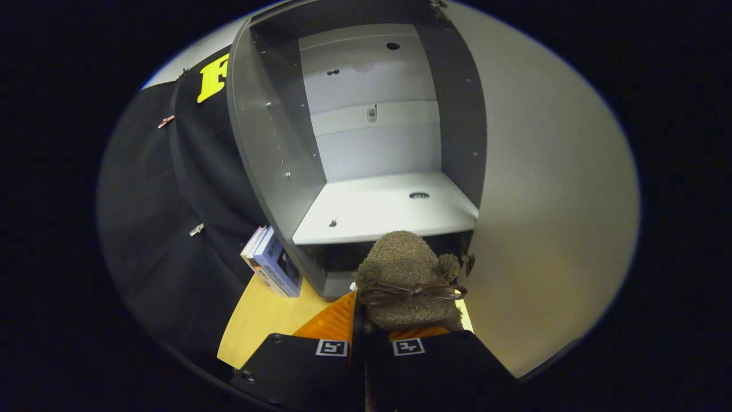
Depth ordering question: the grey shoe cabinet at (251, 143) in front of the yellow tabletop at (260, 323) relative to the camera?
=> Yes
Which one is closer to the lens, pixel (321, 105) or the brown fuzzy shoe at (407, 269), in this image? Reply in plain English.
=> The brown fuzzy shoe at (407, 269) is nearer the lens.
How far off is pixel (290, 131) from whoever took this picture? Reply in plain English.
=> Roughly 33.6 cm.
How far off is the yellow tabletop at (260, 323) from pixel (290, 131)? Reply in plain English.
=> 61.7 cm or so.
How do pixel (436, 225) and pixel (392, 165) compare, which is closer to the camera? Reply in plain English.
=> It's pixel (436, 225).
How far into the scene is pixel (371, 136), counting from the camera? Reply in plain English.
=> 45.7 cm from the camera.
Between pixel (321, 105) and the grey shoe cabinet at (251, 143), what's the distance? Reply in plain English.
=> Approximately 27.4 cm.
